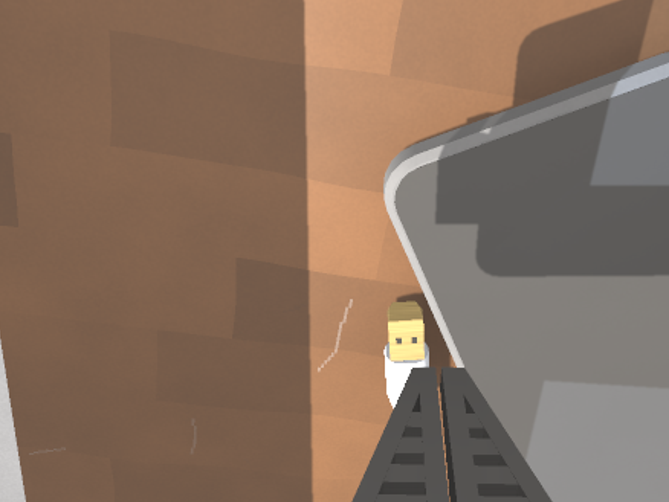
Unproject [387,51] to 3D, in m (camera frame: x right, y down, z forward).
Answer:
(0.010, -0.038, 0.121)

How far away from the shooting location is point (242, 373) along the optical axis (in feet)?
0.550

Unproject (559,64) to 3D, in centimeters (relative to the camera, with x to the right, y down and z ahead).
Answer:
(4.3, -3.6, 12.1)

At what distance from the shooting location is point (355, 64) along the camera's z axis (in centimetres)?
12.3

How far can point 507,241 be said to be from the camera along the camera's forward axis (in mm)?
134

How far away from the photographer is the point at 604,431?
16.3 centimetres

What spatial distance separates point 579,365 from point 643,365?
0.051 feet

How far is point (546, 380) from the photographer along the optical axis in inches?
6.09

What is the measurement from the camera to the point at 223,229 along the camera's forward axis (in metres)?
0.144

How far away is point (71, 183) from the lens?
0.458 feet

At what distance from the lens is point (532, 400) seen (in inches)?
6.23

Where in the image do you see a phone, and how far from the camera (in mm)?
[604,293], 140 mm

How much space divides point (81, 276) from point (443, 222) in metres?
0.083

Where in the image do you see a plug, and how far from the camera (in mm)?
(403, 345), 149 mm
